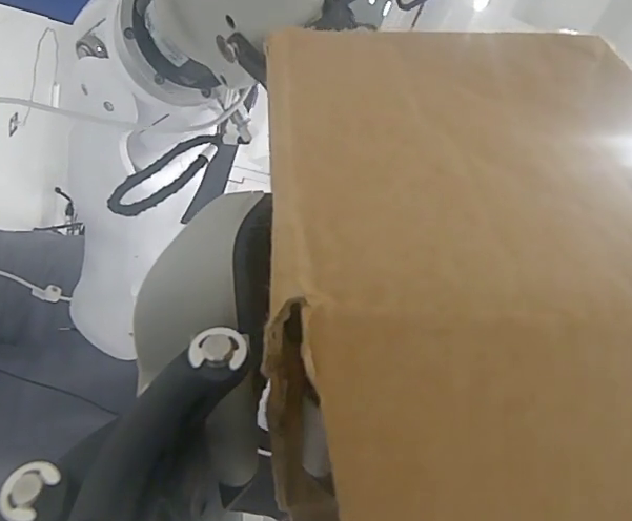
<question>What's the camera's distance to the spot at pixel (x=468, y=425)?
A) 1.2 inches B) 2.6 inches</question>
<answer>B</answer>
<question>depth from camera for the spot at pixel (x=327, y=125)
A) 5.4 inches B) 2.7 inches C) 3.8 inches</question>
<answer>C</answer>
<question>In this picture, how far from the camera is the spot at pixel (x=433, y=199)?
A) 6.0 inches B) 10.6 inches C) 3.4 inches D) 1.9 inches</question>
<answer>C</answer>
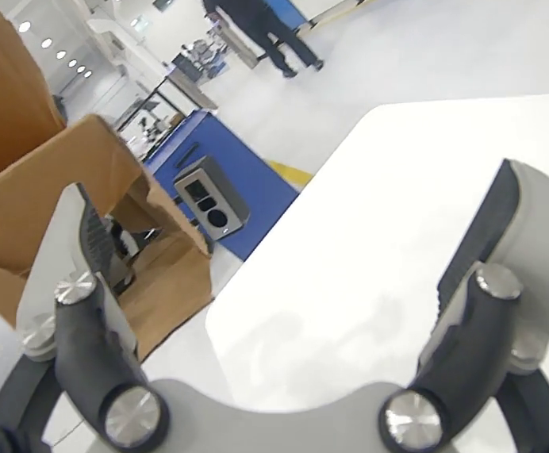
<question>What's the camera's distance to the spot at pixel (x=475, y=109)?
A) 23.1 inches B) 41.1 inches</question>
<answer>A</answer>
<question>depth from camera for the spot at pixel (x=406, y=64)
A) 92.0 inches B) 186.4 inches C) 377.7 inches D) 765.4 inches</question>
<answer>A</answer>
<question>In this picture, how far from the camera is the spot at pixel (x=317, y=401)?
A) 4.6 inches B) 9.3 inches C) 18.7 inches D) 37.6 inches</question>
<answer>C</answer>
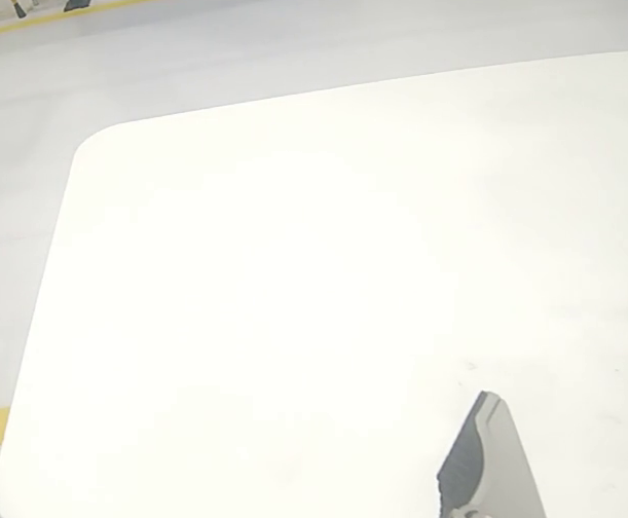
<question>What's the camera's distance to the spot at pixel (x=294, y=135)?
A) 20.1 inches B) 37.8 inches C) 10.7 inches D) 5.7 inches</question>
<answer>A</answer>
<question>depth from camera for the spot at pixel (x=512, y=35)
A) 83.5 inches B) 49.7 inches C) 235.0 inches D) 140.0 inches</question>
<answer>A</answer>
<question>In this picture, how far from the camera is the spot at pixel (x=44, y=115)?
A) 76.4 inches B) 108.5 inches</question>
<answer>A</answer>
